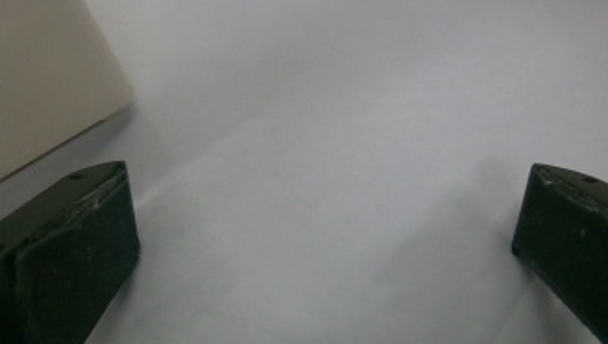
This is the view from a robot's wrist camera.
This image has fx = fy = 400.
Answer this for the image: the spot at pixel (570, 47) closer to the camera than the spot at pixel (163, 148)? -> No.
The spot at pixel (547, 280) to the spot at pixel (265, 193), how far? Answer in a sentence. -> The distance separating the spot at pixel (547, 280) and the spot at pixel (265, 193) is roughly 0.064m.
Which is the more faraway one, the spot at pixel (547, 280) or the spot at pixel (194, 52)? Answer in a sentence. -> Between the spot at pixel (547, 280) and the spot at pixel (194, 52), the object deeper in the scene is the spot at pixel (194, 52).
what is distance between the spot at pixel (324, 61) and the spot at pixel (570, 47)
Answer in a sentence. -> From the spot at pixel (324, 61) to the spot at pixel (570, 47) it is 0.079m.
